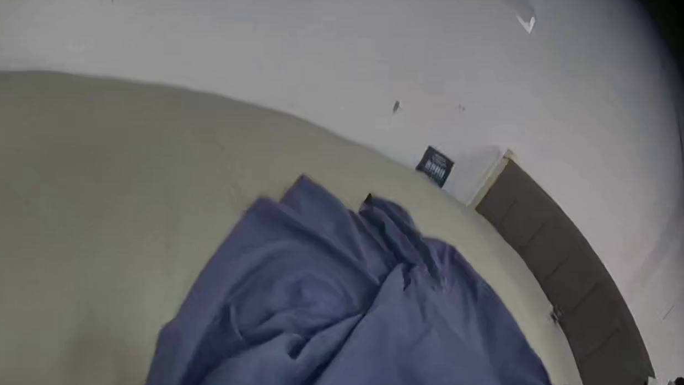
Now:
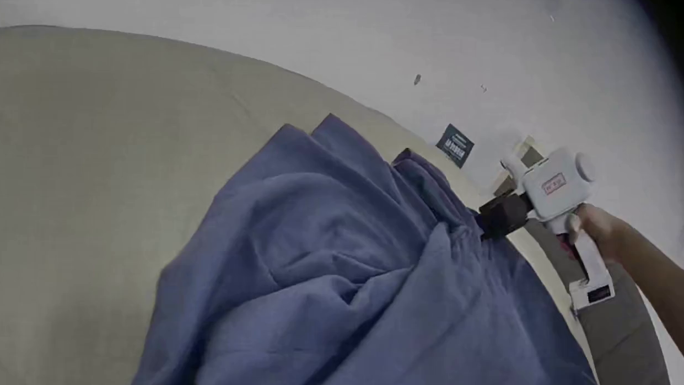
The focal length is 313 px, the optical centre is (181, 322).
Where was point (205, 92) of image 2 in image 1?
[194, 160]
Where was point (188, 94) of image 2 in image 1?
[179, 165]
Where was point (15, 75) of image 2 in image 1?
[27, 146]
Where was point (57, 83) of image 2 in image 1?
[66, 158]
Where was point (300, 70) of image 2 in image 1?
[283, 108]
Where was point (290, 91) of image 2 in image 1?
[271, 141]
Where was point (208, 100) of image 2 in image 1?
[196, 170]
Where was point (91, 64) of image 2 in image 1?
[93, 131]
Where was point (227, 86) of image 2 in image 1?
[213, 149]
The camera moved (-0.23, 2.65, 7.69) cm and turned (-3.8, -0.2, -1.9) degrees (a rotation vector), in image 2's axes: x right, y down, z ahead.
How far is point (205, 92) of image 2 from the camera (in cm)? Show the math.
Same point in image 1: (194, 160)
Lens distortion: too large to triangulate
Estimated depth ≈ 32.5 cm
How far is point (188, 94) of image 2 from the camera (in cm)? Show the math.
Same point in image 1: (179, 165)
Lens distortion: too large to triangulate
Estimated depth ≈ 30.7 cm
